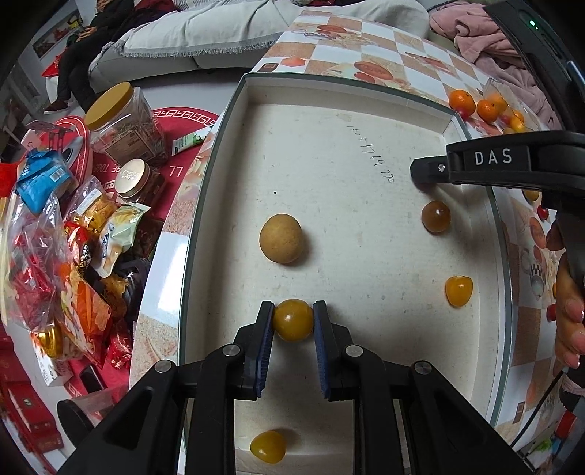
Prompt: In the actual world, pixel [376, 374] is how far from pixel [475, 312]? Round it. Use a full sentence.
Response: The real-world distance between pixel [376, 374] and pixel [475, 312] is approximately 13 centimeters.

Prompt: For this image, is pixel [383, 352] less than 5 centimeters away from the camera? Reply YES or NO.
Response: NO

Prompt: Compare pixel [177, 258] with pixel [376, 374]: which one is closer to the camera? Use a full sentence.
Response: Of pixel [177, 258] and pixel [376, 374], the one in front from the camera's view is pixel [376, 374].

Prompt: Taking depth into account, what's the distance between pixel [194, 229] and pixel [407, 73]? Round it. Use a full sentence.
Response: Taking depth into account, pixel [194, 229] and pixel [407, 73] are 34 centimeters apart.

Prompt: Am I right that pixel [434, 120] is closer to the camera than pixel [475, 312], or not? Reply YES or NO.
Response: NO

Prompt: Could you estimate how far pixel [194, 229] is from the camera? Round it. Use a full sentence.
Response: The distance between the camera and pixel [194, 229] comes out to 11 centimeters.

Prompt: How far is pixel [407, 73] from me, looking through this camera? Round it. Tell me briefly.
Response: The image puts pixel [407, 73] at a depth of 21 centimeters.

